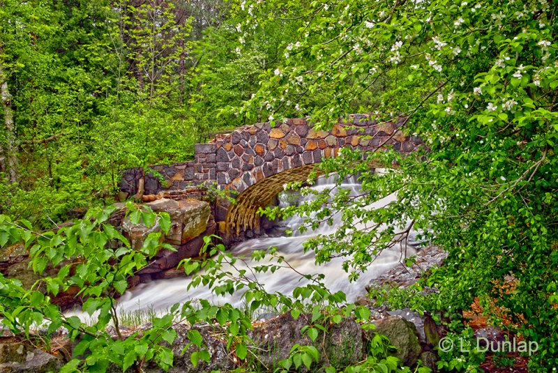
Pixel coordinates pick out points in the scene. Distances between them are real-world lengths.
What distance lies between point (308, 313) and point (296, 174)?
19.3 feet

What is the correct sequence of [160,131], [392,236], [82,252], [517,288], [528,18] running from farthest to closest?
[160,131], [392,236], [517,288], [528,18], [82,252]

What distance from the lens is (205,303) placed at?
1582 mm

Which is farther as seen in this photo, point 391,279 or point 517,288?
point 391,279

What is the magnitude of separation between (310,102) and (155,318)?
1044cm

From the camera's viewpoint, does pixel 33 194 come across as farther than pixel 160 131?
No

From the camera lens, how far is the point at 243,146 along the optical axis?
774cm

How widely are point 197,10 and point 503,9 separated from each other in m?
15.2

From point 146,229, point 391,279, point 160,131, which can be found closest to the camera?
point 391,279

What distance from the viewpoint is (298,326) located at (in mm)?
2455

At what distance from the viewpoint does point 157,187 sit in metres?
7.90

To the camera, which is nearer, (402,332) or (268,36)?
(402,332)

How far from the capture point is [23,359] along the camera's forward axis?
6.31 ft

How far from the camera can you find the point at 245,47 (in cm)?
1237

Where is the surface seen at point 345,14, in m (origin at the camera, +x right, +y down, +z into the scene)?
(0.46, -1.19, 2.49)

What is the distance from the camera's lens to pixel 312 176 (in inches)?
126

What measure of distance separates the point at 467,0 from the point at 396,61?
527 millimetres

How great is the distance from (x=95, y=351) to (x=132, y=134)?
667 centimetres

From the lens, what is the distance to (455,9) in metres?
1.85

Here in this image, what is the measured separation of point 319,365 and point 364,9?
2.41 metres

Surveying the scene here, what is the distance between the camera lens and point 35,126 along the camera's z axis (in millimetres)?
8141

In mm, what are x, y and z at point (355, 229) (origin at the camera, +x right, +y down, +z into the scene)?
(584, 331, 2734)

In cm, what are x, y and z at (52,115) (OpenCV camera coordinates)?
(-454, -143, 718)
